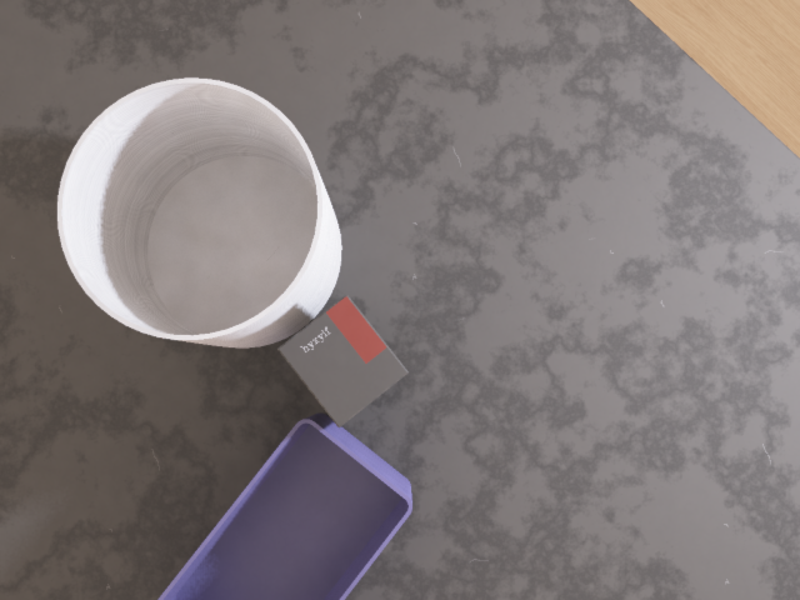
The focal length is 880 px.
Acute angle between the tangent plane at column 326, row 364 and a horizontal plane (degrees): 0 deg
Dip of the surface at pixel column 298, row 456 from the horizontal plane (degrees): 0 deg
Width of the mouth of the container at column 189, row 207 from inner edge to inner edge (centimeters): 11.9 centimetres
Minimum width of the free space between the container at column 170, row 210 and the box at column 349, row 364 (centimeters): 1.3 centimetres
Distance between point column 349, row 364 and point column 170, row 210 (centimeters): 19.1 centimetres
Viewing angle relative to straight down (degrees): 5 deg
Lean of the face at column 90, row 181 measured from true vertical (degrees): 0 deg
